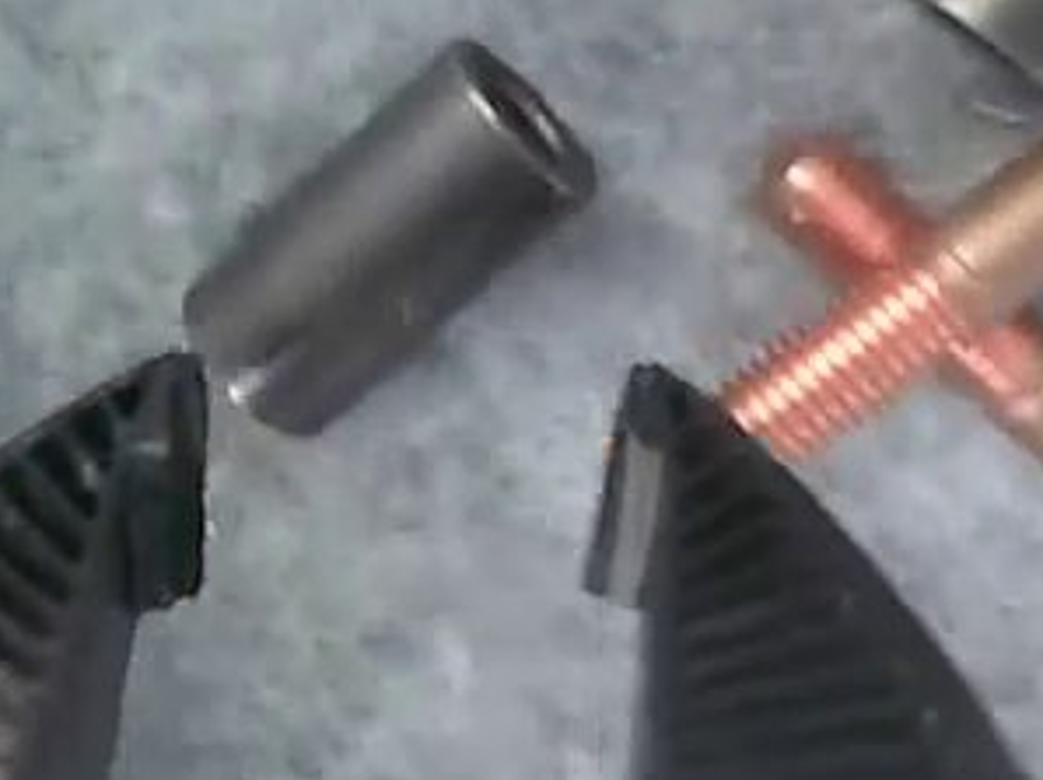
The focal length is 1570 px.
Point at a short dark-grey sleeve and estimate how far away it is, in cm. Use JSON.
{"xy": [397, 236], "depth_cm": 13.4}
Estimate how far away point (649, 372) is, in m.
0.13
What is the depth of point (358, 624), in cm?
15.8
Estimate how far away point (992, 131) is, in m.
0.14
